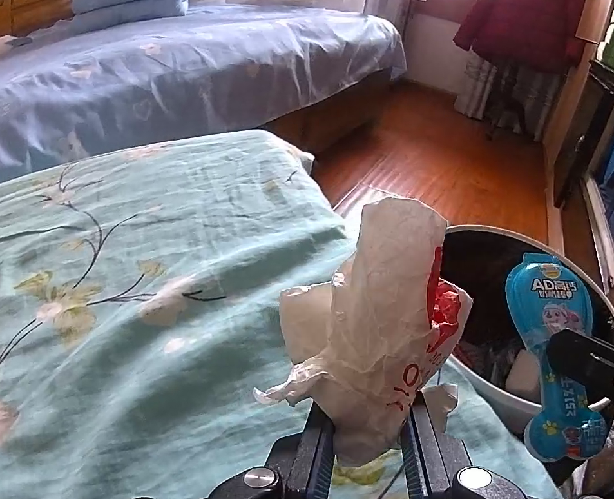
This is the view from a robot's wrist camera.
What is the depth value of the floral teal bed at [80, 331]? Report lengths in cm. 20.3 centimeters
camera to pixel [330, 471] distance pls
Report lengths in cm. 8.8 centimeters
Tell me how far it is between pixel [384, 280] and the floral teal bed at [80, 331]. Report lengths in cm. 18.8 centimeters
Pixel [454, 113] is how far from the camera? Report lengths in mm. 2184 millimeters
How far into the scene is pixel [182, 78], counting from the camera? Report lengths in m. 0.644 meters
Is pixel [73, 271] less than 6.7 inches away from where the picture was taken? no
